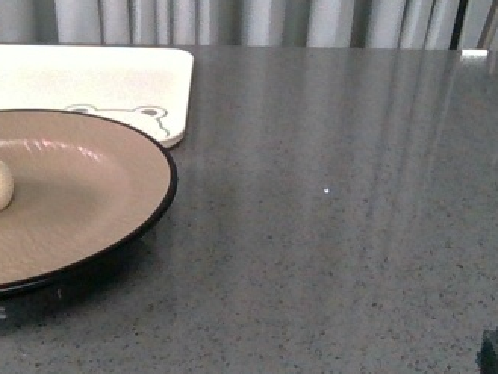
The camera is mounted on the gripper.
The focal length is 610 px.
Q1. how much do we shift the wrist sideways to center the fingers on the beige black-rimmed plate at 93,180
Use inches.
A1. Left 2.5 inches.

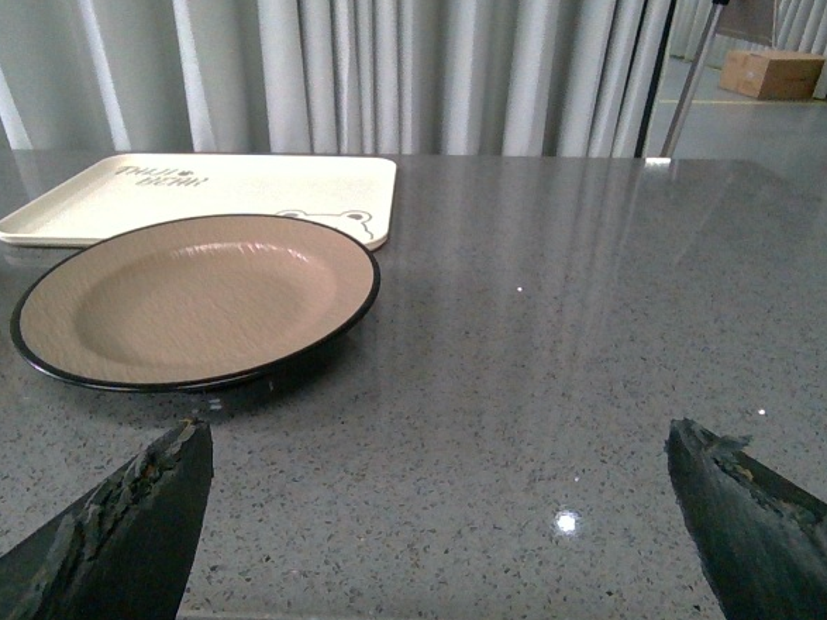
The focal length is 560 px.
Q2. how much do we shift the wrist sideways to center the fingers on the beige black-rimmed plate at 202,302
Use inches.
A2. Left 5.3 inches.

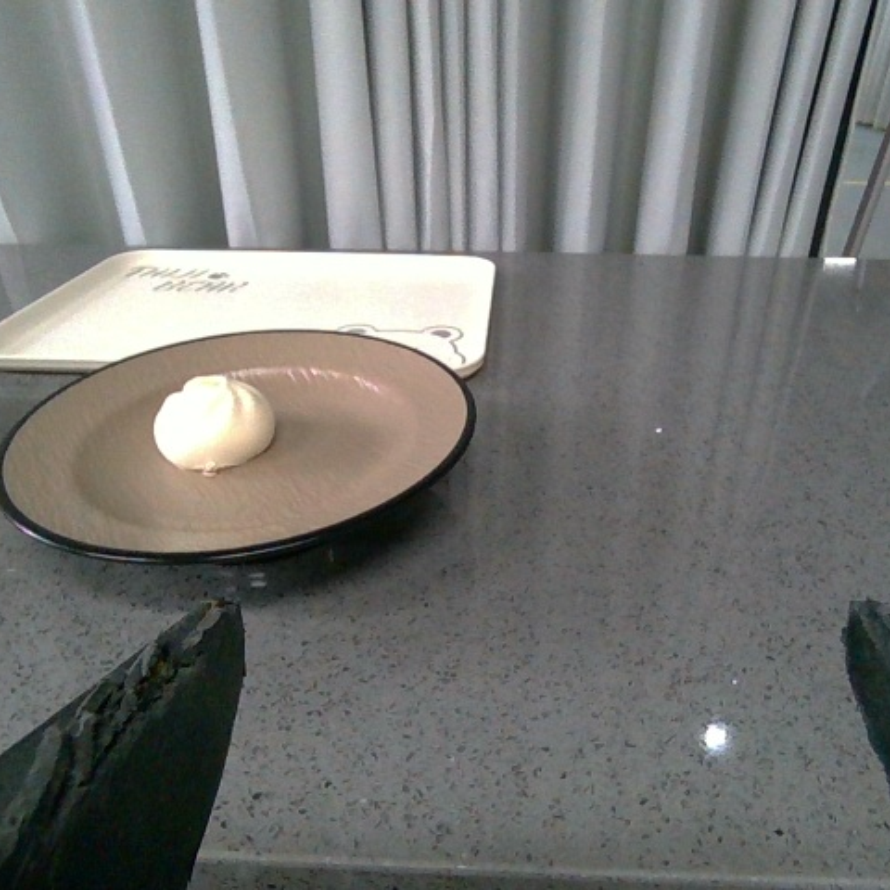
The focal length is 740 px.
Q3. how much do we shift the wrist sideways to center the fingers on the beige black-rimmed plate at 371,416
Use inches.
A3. Left 2.5 inches.

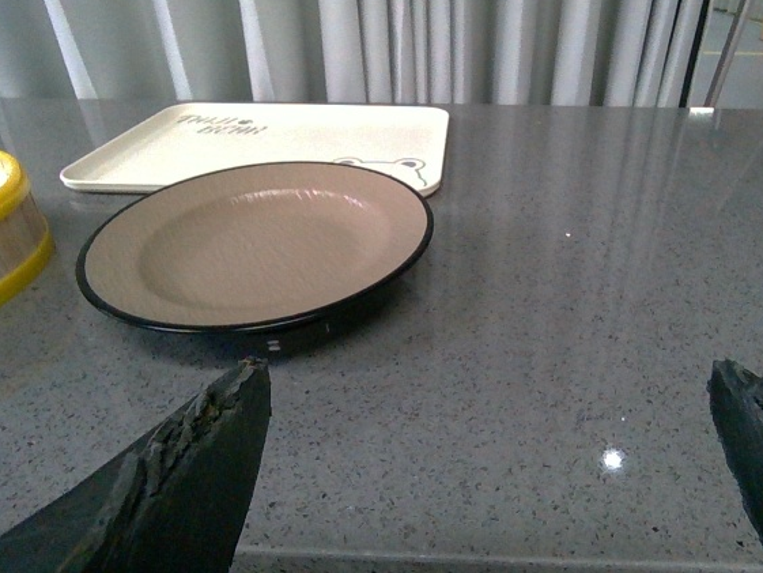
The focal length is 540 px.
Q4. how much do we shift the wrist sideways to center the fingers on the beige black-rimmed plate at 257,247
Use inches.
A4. Left 5.4 inches.

